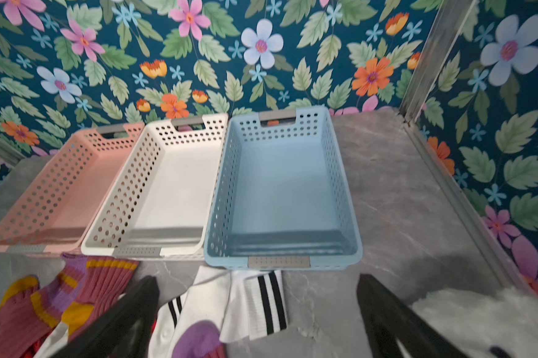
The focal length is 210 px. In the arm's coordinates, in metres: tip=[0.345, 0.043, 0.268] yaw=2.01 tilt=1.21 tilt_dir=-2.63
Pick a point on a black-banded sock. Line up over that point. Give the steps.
Black-banded sock: at (253, 302)
Spot straight below the gripper: (289, 341)
Error right in the picture: about -0.049 m
Error up in the picture: about 0.045 m
Picture right, in the arm's axes = (cos(yaw), sin(yaw)) = (cos(2.01), sin(2.01)) = (-0.425, 0.905)
Picture up, in the arm's axes = (-sin(yaw), cos(yaw)) = (-0.905, -0.425)
Move = error right * picture right + error up * picture up = -0.049 * (-0.425, 0.905) + 0.045 * (-0.905, -0.425) = (-0.020, -0.063) m
Target = tip + move = (0.345, 0.043) + (-0.020, -0.063) = (0.325, -0.020) m
Distance to move = sqrt((-0.020)^2 + (-0.063)^2) = 0.066 m
Already lined up (within 0.02 m)? 0.066 >= 0.02, so no
